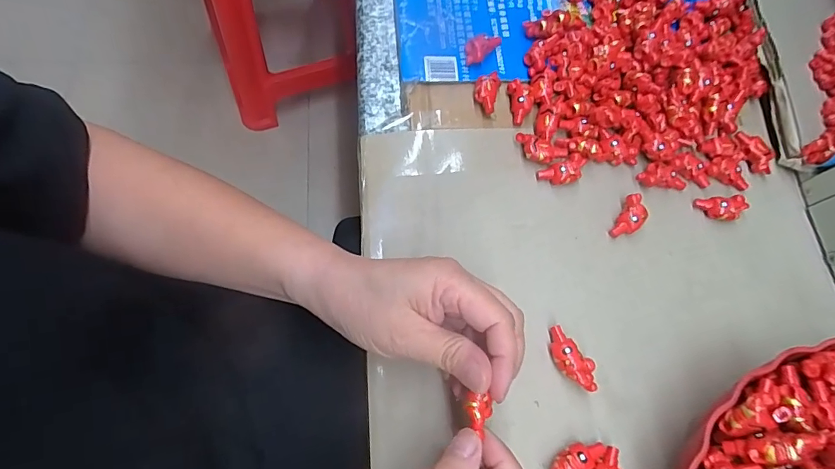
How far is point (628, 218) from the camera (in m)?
0.314
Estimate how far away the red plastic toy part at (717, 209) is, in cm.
33.2
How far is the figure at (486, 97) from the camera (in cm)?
34.3
